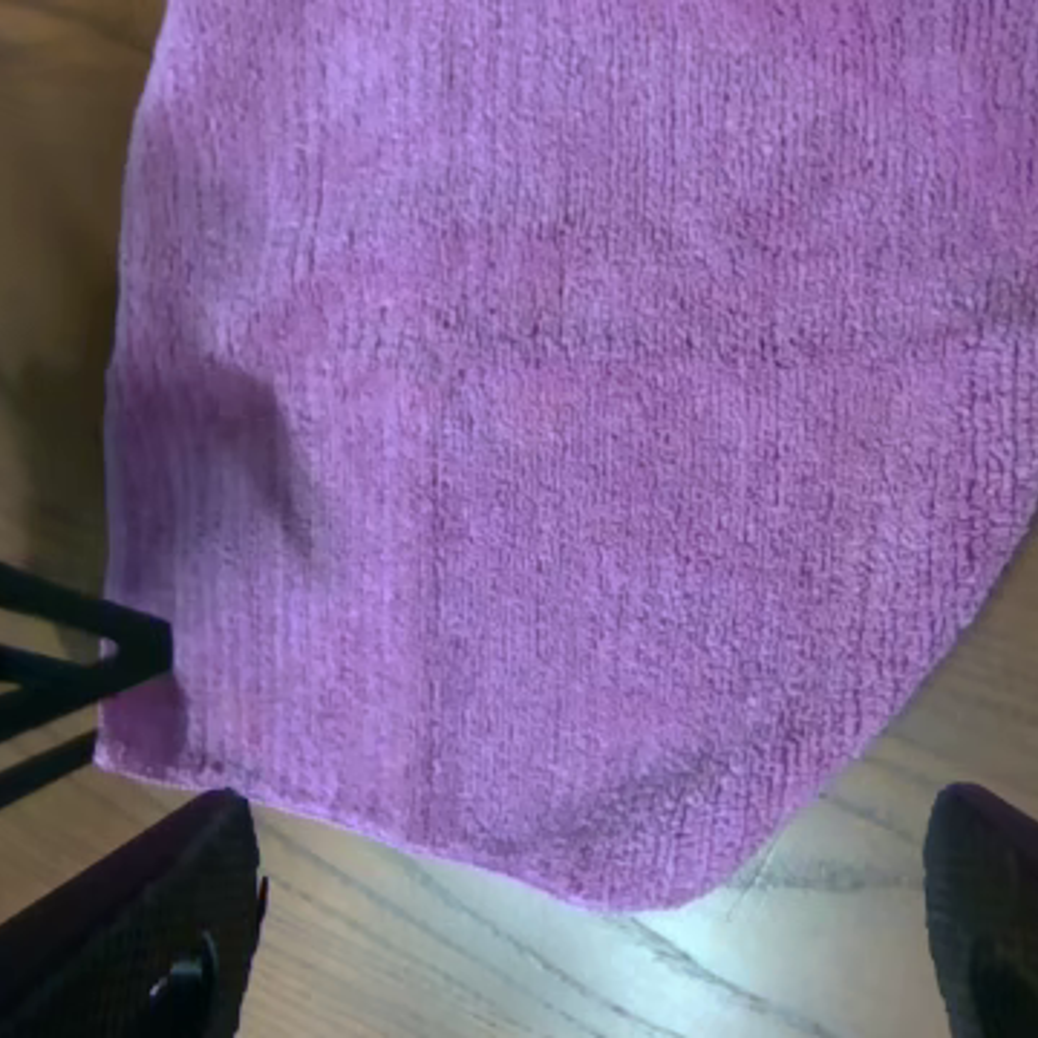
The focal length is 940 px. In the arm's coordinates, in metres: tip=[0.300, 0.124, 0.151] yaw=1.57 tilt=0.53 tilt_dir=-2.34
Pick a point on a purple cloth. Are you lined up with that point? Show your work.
Purple cloth: pixel (609, 272)
Where the gripper would land: (821, 610)
Gap right in the picture ≈ -0.060 m
Gap up in the picture ≈ 0.091 m
Picture right, in the arm's axes = (cos(yaw), sin(yaw)) = (cos(1.57), sin(1.57)) = (0.001, 1.000)
Picture up, in the arm's axes = (-sin(yaw), cos(yaw)) = (-1.000, 0.001)
Move = gap right * picture right + gap up * picture up = -0.060 * (0.001, 1.000) + 0.091 * (-1.000, 0.001) = (-0.091, -0.060) m
New position = tip + move = (0.300, 0.124) + (-0.091, -0.060) = (0.209, 0.064) m
Length of the move = sqrt((-0.091)^2 + (-0.060)^2) = 0.109 m
Lined up (within 0.02 m)? 0.109 >= 0.02, so no
